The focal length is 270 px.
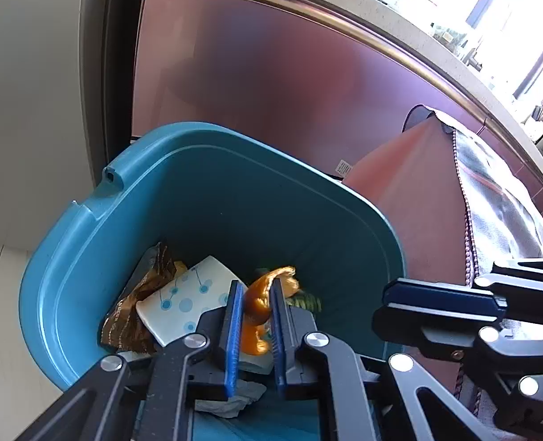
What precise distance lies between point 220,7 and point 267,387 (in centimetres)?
46.6

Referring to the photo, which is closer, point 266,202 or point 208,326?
point 208,326

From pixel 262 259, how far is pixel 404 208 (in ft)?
0.480

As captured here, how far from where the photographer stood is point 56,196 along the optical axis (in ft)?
1.429

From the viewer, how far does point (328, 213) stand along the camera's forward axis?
21.4cm

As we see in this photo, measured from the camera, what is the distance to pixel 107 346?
16.6 centimetres

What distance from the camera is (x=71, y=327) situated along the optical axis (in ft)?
0.363

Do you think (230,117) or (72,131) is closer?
(72,131)

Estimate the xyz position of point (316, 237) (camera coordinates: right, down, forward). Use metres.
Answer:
(0.038, 0.014, 0.230)

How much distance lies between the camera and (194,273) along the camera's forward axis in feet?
0.713

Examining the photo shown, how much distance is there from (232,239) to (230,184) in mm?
59

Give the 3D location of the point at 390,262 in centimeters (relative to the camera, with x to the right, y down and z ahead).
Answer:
(8.9, 3.1, 18.9)

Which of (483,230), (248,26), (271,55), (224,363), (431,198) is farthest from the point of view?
(271,55)

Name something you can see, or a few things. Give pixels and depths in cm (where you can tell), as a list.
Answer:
- teal plastic bin (83, 269): 12.3 cm
- orange-gold foil wrapper (263, 300)

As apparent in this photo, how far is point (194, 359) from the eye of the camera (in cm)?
7.1

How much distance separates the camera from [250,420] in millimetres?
205

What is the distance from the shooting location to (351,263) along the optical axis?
0.222m

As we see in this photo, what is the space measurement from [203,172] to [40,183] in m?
0.451
